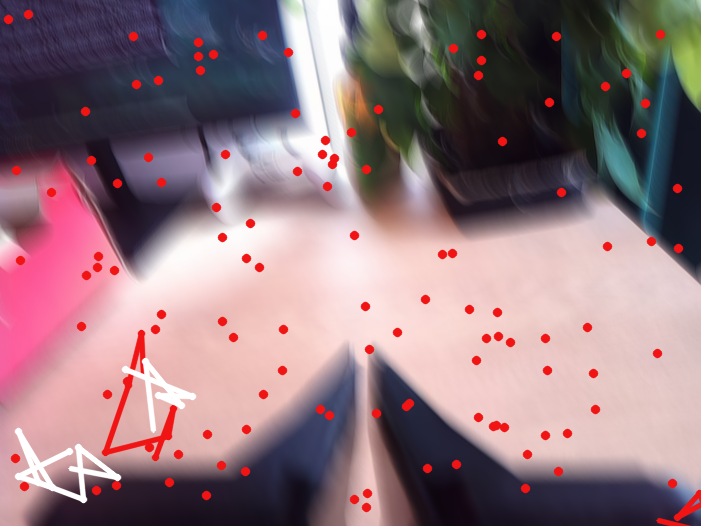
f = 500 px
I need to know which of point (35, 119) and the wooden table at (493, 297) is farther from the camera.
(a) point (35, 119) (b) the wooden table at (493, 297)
a

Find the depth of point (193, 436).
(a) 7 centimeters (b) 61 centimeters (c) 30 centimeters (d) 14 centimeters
c

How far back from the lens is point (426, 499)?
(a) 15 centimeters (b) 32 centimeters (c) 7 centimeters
c

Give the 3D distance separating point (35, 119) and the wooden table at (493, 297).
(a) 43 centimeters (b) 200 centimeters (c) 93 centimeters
a

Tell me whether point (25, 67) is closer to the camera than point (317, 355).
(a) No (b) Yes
a

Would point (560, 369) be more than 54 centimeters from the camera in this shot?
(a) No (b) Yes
a

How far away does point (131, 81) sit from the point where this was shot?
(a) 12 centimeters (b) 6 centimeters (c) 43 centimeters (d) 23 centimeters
c

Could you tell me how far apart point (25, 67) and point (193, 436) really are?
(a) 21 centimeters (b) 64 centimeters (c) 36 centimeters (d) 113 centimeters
c

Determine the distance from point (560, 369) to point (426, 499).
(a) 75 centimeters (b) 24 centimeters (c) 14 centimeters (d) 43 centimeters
b

